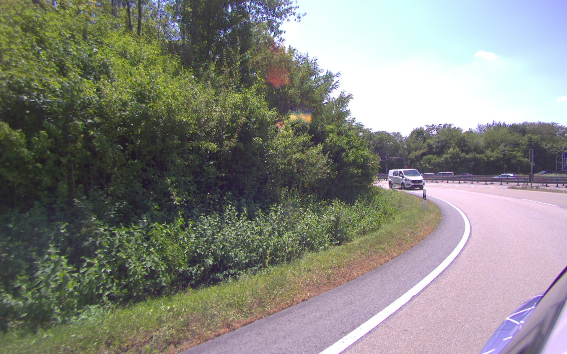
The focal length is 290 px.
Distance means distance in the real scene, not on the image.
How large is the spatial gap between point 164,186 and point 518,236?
8507 millimetres

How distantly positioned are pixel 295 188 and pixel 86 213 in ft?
20.0

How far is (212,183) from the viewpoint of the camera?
7774mm

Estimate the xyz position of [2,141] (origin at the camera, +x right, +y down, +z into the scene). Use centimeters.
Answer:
(-401, -44, 424)

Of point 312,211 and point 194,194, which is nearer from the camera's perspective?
point 194,194

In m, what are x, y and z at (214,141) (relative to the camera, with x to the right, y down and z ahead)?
(-1.65, -0.79, 7.42)

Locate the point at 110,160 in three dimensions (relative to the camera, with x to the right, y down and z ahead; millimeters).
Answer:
(-3328, -239, 5779)

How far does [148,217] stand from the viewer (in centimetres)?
517

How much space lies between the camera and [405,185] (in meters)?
28.7

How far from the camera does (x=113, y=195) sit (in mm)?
5781

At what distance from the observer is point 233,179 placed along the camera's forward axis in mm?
7853

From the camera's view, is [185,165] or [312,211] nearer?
[185,165]

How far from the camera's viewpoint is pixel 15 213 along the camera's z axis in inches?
185

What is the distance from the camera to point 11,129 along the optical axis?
193 inches

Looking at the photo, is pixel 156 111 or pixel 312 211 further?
pixel 312 211

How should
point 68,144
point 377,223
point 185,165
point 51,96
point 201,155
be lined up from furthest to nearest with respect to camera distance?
1. point 377,223
2. point 201,155
3. point 185,165
4. point 68,144
5. point 51,96

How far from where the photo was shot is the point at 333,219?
813 cm

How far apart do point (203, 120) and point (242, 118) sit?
1004mm

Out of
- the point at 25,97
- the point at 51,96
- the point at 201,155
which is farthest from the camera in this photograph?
the point at 201,155

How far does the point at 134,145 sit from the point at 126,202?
3.99ft

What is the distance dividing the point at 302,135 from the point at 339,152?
7.15ft

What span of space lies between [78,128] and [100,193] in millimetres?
1219

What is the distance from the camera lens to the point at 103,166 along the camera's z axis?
5.75 metres
